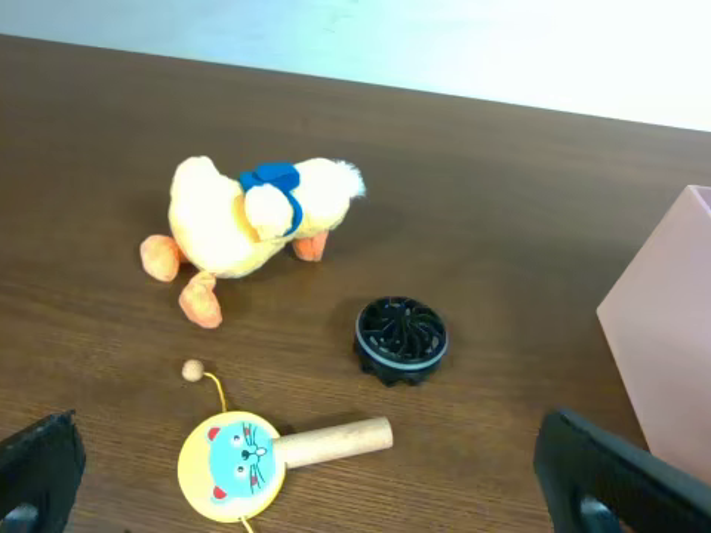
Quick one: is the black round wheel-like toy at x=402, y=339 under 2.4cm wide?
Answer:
no
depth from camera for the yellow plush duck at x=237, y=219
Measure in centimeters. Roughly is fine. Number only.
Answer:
28
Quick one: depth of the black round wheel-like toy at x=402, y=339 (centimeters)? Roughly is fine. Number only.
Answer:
27
